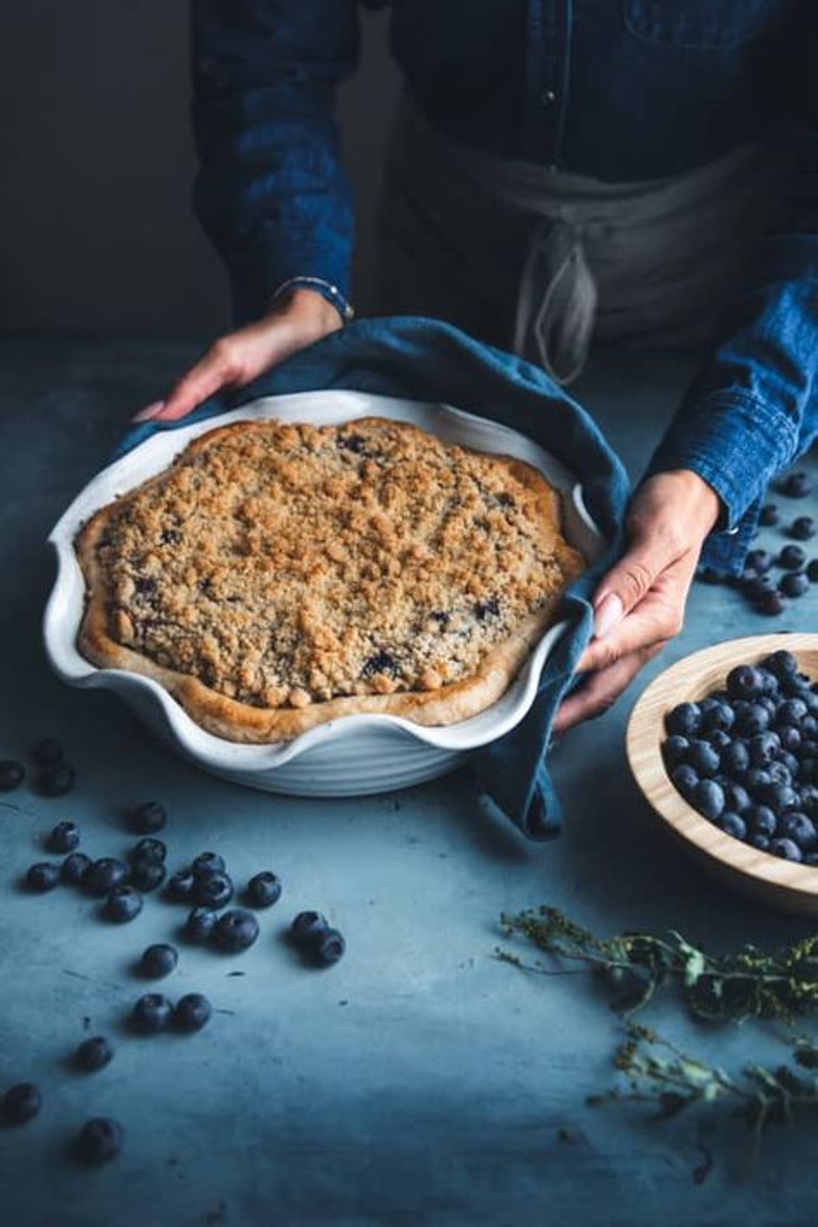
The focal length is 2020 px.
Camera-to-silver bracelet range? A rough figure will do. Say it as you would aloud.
one hundred twenty-five centimetres

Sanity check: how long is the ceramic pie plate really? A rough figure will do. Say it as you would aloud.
twenty-seven centimetres

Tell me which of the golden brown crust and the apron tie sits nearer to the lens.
the golden brown crust

